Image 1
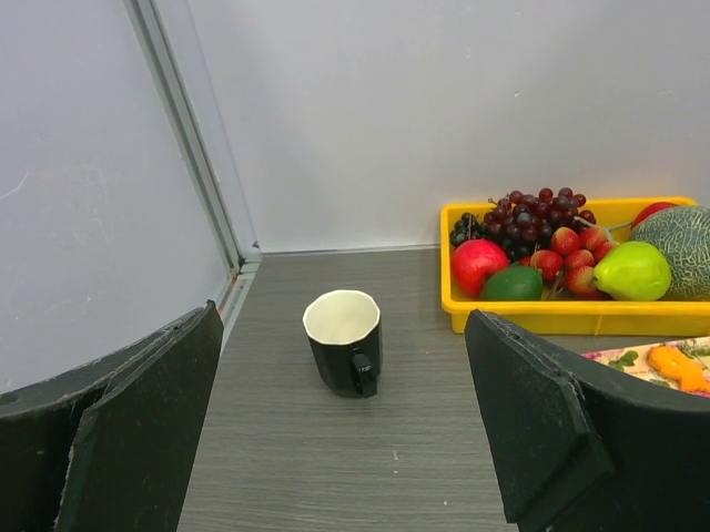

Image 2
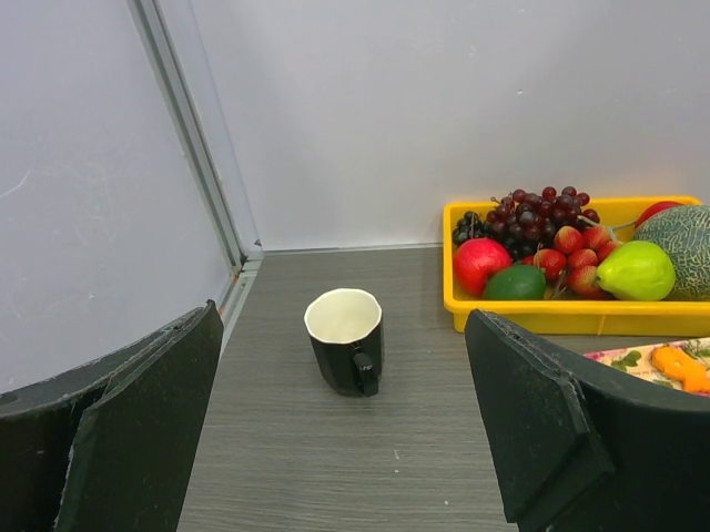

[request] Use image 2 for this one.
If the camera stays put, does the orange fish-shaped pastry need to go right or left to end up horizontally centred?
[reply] left
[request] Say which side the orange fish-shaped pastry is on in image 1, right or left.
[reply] right
